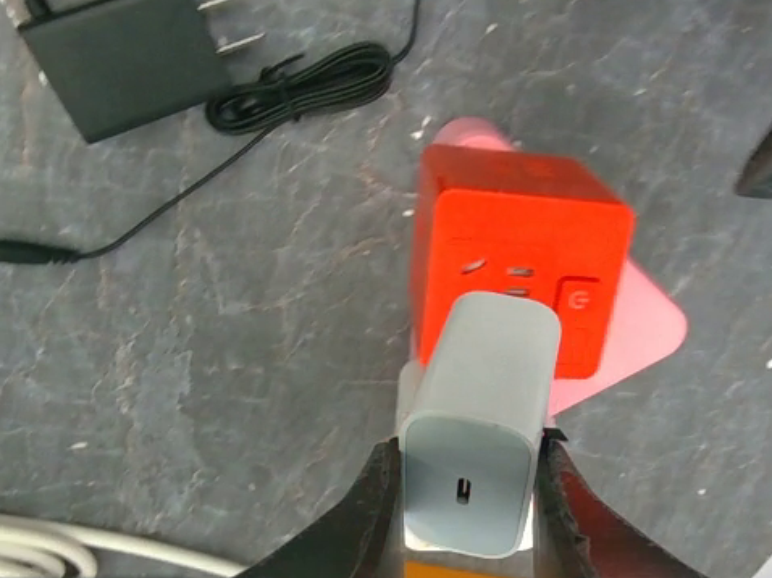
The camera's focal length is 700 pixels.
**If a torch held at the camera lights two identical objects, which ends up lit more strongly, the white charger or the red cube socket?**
the white charger

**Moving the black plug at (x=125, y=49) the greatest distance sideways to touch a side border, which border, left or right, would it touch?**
right

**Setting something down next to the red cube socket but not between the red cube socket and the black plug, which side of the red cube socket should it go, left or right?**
right

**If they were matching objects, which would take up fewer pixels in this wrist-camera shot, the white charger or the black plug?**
the black plug

